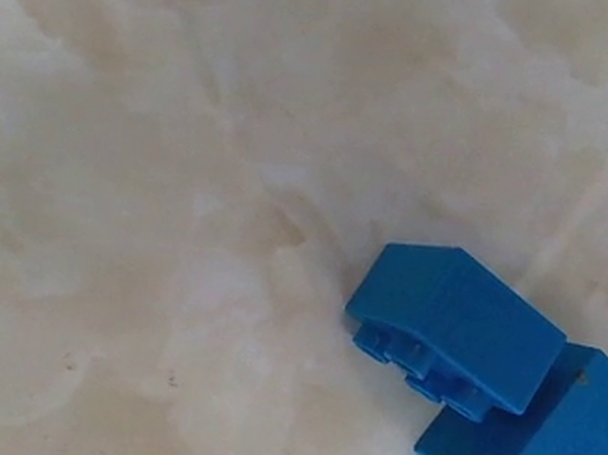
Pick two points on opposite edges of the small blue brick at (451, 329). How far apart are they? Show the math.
Actual span ≈ 4.3 cm
Opposite edges: (371, 269), (535, 393)
Span in pixels = √((535 − 371)² + (393 − 269)²) = 206 px
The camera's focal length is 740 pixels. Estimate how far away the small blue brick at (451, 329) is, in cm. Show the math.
Depth = focal length × actual span ÷ span in pixels = 740 × 4.3 ÷ 206 = 15.4 cm
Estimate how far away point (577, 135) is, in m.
0.19
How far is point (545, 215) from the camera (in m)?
0.18
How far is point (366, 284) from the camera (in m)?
0.17
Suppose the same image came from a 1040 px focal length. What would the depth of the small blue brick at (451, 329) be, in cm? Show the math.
Depth = focal length × actual span ÷ span in pixels = 1040 × 4.3 ÷ 206 = 21.7 cm
